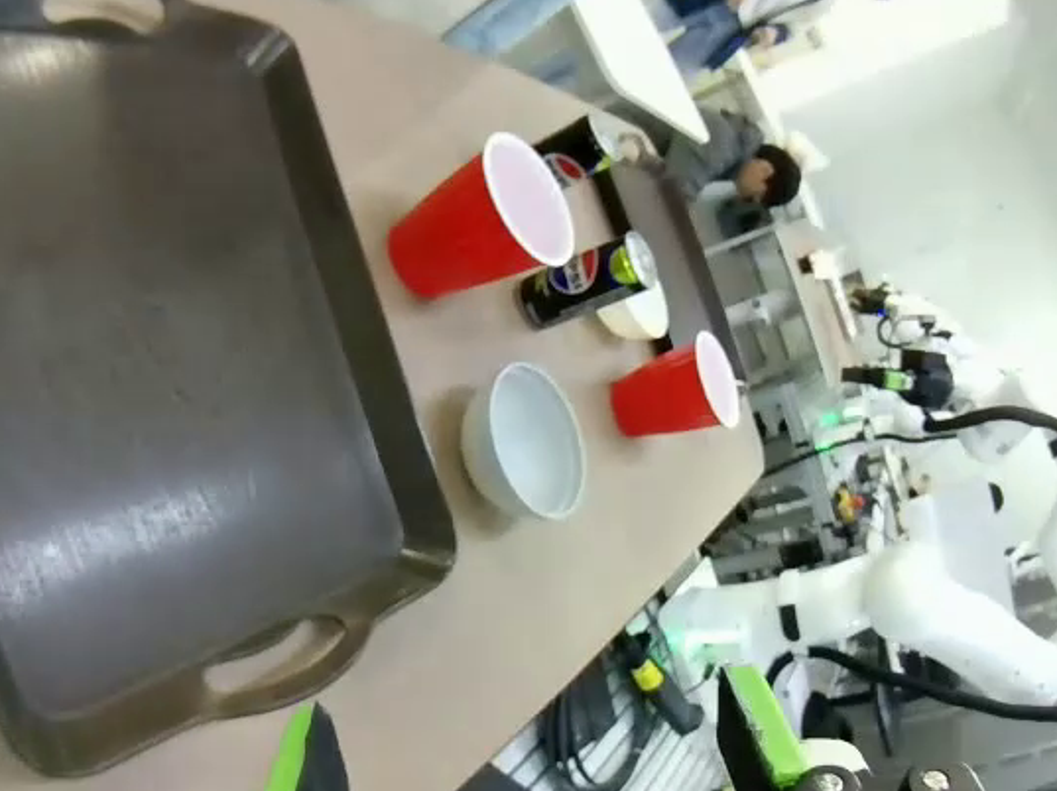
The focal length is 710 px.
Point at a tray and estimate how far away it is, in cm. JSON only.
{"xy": [174, 459], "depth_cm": 31.2}
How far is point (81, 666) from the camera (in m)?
0.248
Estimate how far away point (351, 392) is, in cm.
42.0
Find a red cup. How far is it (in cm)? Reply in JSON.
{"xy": [493, 223], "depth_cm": 42.8}
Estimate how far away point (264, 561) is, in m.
0.339
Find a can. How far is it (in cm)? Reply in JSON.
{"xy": [611, 272], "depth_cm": 56.2}
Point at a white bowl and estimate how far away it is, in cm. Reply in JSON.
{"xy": [520, 435], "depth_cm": 52.4}
